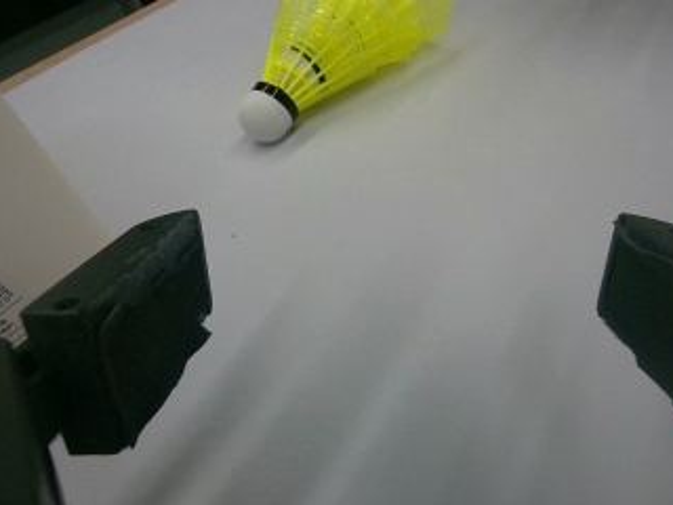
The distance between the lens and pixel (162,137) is 27.1cm.
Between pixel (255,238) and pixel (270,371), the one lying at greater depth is pixel (255,238).
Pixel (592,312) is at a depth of 13.6cm.
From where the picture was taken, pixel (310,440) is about 13.0cm away.
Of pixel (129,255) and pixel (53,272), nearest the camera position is pixel (129,255).
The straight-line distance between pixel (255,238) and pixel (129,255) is 11.3cm.
